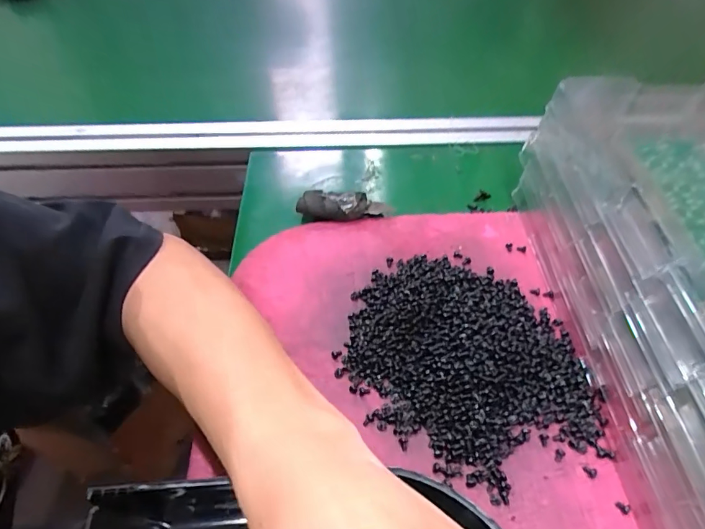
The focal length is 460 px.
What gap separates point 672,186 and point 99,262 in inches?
13.37

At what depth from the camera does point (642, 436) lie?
0.23 m

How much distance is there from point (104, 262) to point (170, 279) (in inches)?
1.64

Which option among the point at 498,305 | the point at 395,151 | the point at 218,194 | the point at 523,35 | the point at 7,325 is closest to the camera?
the point at 7,325

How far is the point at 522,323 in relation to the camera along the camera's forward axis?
283 millimetres

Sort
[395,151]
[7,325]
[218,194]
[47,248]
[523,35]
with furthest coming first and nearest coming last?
[523,35]
[218,194]
[395,151]
[47,248]
[7,325]

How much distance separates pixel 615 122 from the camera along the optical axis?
0.29m

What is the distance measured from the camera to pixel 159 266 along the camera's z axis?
272mm

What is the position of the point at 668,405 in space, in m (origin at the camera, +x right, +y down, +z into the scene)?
(0.148, 0.066, 0.215)

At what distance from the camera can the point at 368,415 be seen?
0.835 ft

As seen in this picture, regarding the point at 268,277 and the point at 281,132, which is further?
the point at 281,132

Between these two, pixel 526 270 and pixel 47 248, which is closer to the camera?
pixel 47 248

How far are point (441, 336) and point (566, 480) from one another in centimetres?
9.7

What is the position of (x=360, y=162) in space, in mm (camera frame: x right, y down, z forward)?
(7, -89, 401)

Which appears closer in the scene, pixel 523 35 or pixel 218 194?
pixel 218 194

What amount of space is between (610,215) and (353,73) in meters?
0.64

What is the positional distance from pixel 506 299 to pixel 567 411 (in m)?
0.07

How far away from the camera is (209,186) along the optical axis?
0.47 m

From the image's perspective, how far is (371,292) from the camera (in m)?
0.30

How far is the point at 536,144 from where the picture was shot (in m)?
0.33

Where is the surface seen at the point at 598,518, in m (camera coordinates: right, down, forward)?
(0.121, 0.125, 0.226)

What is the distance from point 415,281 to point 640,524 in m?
0.17

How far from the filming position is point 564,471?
0.24 metres
